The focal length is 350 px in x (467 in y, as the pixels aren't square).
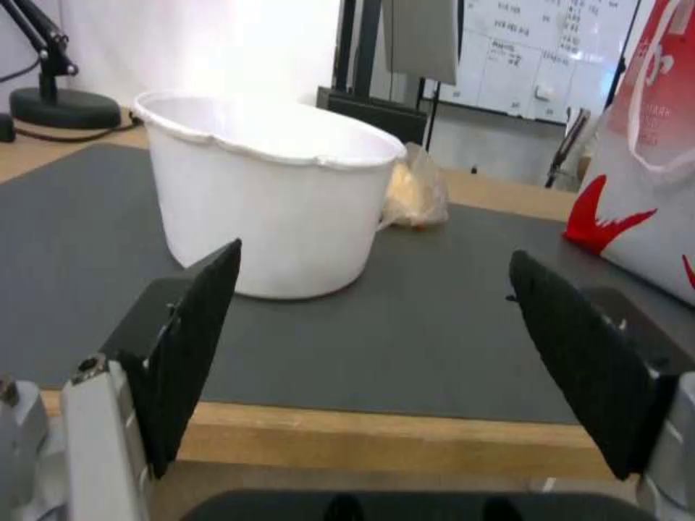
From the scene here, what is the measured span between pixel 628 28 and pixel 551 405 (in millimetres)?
3498

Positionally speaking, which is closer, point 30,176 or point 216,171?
point 216,171

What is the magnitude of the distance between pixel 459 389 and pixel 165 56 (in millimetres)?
754

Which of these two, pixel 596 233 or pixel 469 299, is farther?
pixel 596 233

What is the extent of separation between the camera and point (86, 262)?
0.274 metres

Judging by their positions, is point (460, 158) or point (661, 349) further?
point (460, 158)

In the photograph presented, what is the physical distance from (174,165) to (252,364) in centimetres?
11.8

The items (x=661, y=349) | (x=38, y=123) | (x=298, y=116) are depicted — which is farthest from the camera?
(x=38, y=123)

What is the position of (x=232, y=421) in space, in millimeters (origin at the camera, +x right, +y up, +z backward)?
(-63, -67, -192)

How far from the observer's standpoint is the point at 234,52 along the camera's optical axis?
0.728 metres

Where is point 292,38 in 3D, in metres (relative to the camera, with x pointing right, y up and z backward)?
(-0.115, 0.347, -0.731)

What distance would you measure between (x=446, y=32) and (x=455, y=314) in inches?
62.98

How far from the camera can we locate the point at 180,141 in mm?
232

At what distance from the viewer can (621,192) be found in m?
0.458

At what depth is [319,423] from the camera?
204mm

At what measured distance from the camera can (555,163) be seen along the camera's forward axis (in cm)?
218.5

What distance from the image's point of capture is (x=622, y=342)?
0.247 feet

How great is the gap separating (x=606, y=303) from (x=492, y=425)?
16.4cm

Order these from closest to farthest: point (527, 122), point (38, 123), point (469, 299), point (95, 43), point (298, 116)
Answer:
point (469, 299), point (298, 116), point (38, 123), point (95, 43), point (527, 122)

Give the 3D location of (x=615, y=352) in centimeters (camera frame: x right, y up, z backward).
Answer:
(5.9, -1.5, -7.7)

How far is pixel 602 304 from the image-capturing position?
3.31 inches

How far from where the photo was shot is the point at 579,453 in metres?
0.230

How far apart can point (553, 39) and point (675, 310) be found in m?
2.896
